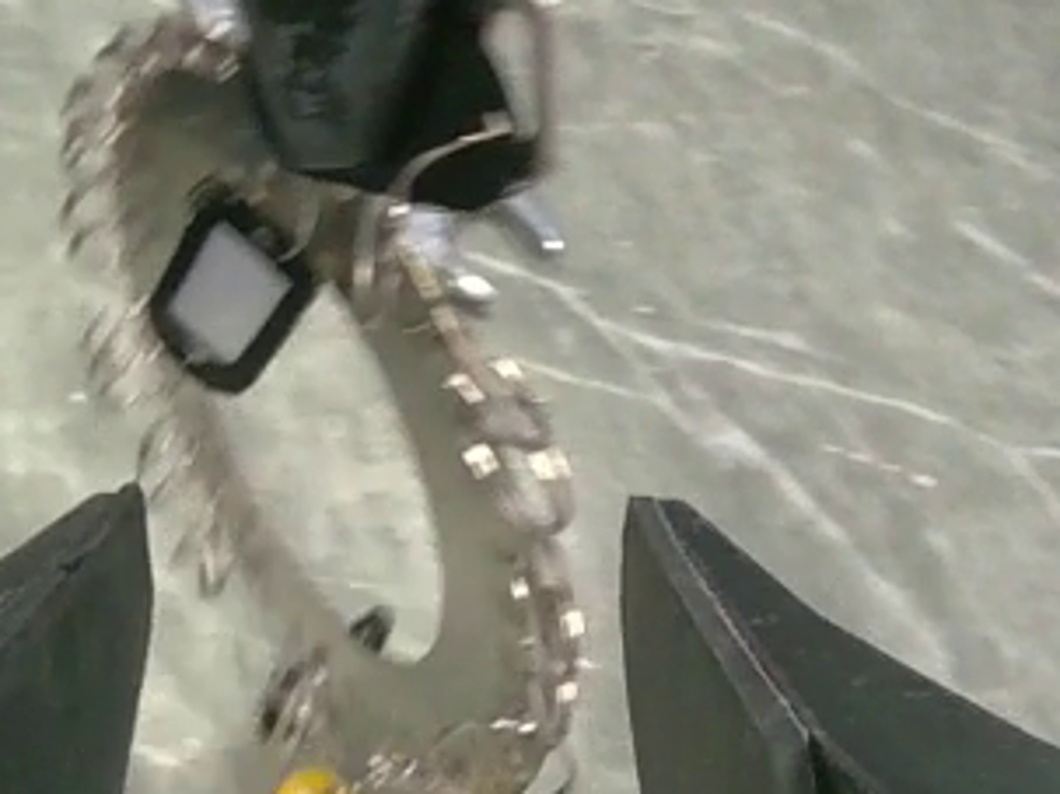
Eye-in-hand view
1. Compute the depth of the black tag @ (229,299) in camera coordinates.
approximately 209mm
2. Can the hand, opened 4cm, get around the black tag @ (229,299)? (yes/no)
yes
